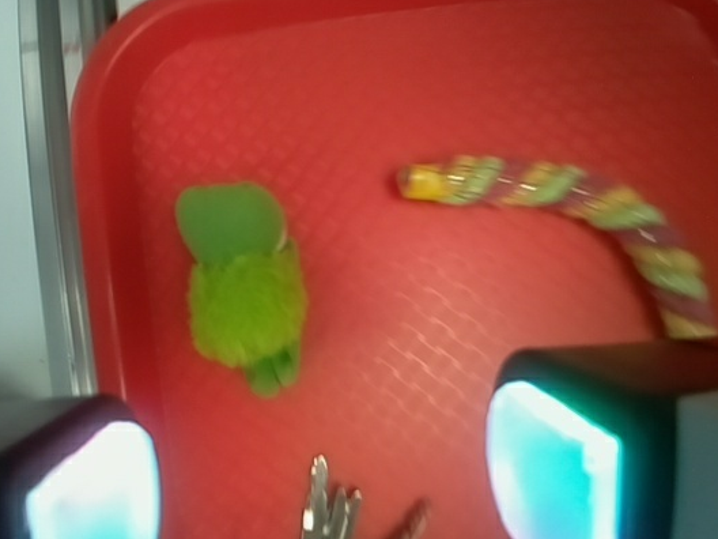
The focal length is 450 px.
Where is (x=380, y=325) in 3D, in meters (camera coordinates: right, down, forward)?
(0.008, 0.021, 0.169)

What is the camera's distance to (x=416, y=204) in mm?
173

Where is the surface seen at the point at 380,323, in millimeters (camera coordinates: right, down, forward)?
(8, 20, 169)

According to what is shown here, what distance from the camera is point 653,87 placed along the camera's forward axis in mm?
187

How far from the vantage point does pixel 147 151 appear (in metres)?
0.166

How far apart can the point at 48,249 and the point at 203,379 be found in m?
0.077

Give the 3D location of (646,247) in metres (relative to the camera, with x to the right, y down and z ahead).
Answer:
(0.103, -0.008, 0.163)

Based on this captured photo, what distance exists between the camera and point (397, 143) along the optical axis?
175 millimetres

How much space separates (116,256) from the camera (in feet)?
0.501

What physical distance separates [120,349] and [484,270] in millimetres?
136

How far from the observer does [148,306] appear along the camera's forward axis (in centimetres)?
16.2

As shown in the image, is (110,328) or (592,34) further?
(592,34)

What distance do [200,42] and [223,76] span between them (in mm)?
17

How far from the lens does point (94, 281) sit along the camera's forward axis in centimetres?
14.9

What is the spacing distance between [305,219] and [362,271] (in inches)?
1.15

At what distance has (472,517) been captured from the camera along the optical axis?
0.551 feet

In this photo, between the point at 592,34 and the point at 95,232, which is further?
the point at 592,34

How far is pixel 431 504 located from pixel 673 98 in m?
0.193

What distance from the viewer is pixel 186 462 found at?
0.160 meters

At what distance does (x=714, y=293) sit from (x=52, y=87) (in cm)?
27.8
